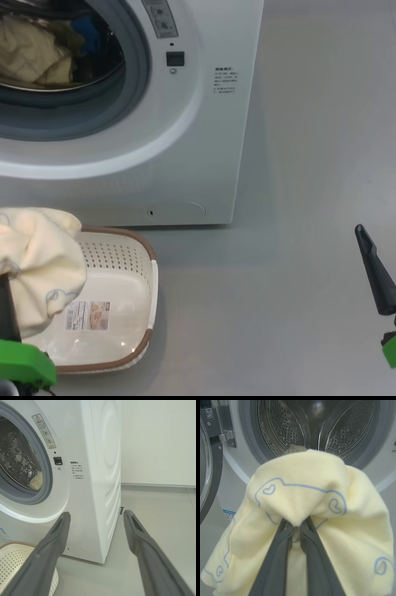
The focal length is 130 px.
**I need to know which of the spot at (392, 408) and the spot at (254, 465) is farther from the camera.**
Farther: the spot at (254, 465)

**I need to know which of the spot at (226, 460) and the spot at (380, 444) is farther from the camera.**
Farther: the spot at (226, 460)

**I need to know which of the spot at (372, 455) and the spot at (228, 447) is farther from the camera.**
Farther: the spot at (228, 447)

